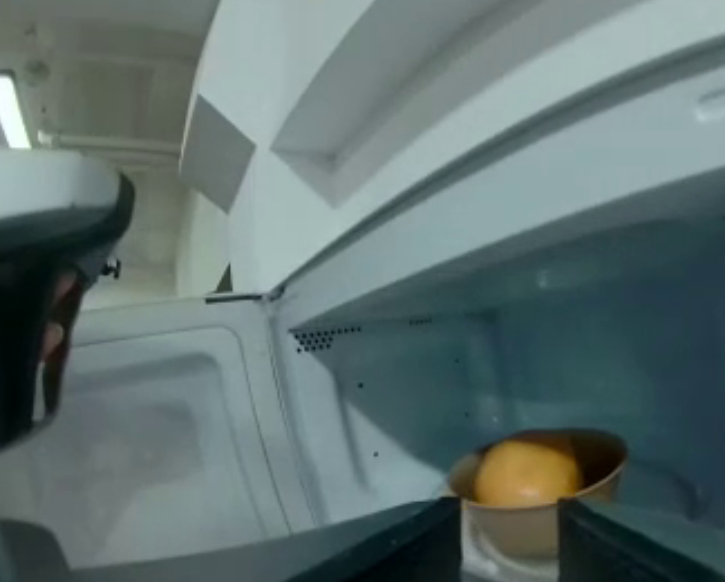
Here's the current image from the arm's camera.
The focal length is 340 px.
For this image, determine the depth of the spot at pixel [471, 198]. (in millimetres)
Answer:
~120 mm
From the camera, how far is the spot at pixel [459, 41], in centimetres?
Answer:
~52.7 cm
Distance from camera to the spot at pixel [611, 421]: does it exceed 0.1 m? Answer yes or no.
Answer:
yes
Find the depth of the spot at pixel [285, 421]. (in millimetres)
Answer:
~255 mm
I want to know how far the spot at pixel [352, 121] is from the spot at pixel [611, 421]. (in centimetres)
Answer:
~79.6 cm
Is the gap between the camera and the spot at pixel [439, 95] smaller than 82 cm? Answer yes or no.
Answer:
yes
